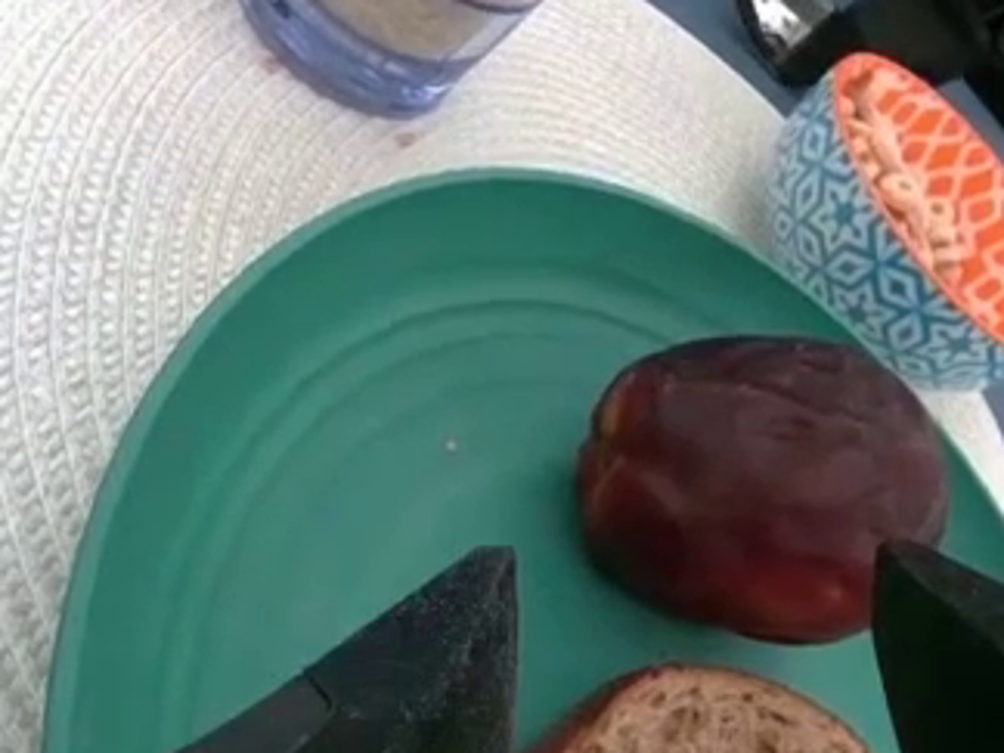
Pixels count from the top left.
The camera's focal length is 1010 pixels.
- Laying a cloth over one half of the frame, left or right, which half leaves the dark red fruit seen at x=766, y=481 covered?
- right
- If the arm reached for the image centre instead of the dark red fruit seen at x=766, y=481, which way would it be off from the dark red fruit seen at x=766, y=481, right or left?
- left
